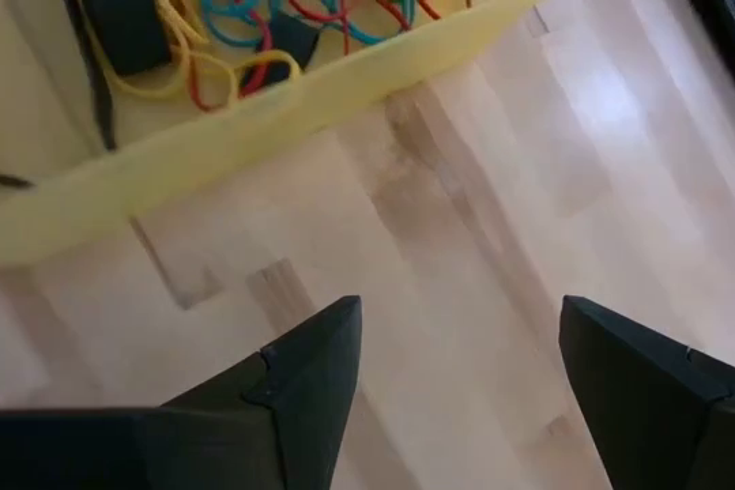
[request] From what the wrist cam shows, up or down to be dead-on the yellow bin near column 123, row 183?
[reply] Up
[request] From this vantage point, how far off is the yellow bin?
[reply] Approximately 4.9 in
[request] How should I move, left or right, to get my gripper in line with the yellow bin?
[reply] Left
